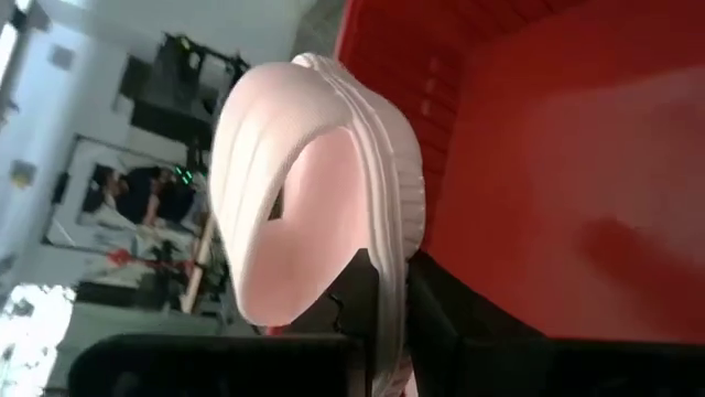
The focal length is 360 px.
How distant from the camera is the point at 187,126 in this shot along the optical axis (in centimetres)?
331.0

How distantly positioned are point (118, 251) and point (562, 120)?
3.972 metres

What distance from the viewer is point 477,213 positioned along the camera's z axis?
1.511 feet

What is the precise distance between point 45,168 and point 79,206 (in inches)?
17.45

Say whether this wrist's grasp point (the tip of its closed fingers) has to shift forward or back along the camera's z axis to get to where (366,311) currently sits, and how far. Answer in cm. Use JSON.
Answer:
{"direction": "back", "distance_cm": 4.3}

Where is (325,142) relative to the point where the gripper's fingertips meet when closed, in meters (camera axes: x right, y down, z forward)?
(-0.021, -0.040, 0.017)

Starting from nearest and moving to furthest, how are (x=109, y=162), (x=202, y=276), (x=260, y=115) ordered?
(x=260, y=115) < (x=202, y=276) < (x=109, y=162)

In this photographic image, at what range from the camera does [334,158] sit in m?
0.124

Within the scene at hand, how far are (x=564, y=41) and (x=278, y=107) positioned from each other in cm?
43.3

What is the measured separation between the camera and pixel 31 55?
3.154 metres

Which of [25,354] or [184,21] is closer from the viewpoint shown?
[25,354]

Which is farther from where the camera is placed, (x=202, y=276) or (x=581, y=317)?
(x=202, y=276)

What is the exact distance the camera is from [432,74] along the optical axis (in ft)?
1.637

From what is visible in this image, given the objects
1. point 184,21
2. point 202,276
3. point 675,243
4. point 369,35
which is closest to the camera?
point 675,243

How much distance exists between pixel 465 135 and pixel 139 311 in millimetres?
4052

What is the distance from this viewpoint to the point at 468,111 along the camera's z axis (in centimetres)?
51.3

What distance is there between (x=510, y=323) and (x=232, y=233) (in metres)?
0.093

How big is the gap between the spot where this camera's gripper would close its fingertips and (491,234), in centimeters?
36.1

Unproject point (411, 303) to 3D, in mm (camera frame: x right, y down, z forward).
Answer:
(13, 24, 85)

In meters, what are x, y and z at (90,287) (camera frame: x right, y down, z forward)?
(-2.544, 0.815, 3.387)

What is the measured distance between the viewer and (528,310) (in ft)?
1.229

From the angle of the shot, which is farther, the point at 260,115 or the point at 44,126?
the point at 44,126

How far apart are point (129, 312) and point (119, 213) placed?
1.025m

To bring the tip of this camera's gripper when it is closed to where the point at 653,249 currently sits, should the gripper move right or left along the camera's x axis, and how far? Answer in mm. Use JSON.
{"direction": "right", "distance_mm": 244}

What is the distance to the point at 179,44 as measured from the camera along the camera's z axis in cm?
320.1

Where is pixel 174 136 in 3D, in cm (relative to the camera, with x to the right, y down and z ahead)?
(-167.8, -61.2, 328.4)

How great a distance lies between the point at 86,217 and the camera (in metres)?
3.311
